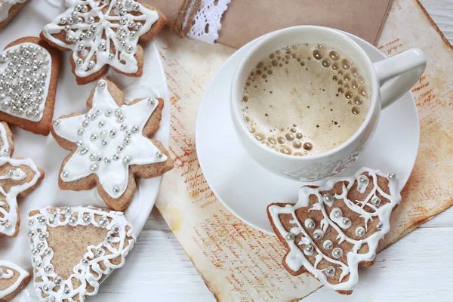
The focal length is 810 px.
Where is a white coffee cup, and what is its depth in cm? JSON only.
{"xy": [371, 74], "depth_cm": 46.9}
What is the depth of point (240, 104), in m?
0.494
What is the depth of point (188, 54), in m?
0.591
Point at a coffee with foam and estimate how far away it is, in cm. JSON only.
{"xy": [304, 100], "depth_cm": 50.1}
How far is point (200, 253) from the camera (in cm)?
57.1
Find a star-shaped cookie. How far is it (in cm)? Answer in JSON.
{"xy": [112, 145], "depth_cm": 54.4}
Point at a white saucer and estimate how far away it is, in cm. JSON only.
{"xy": [274, 188], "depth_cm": 53.8}
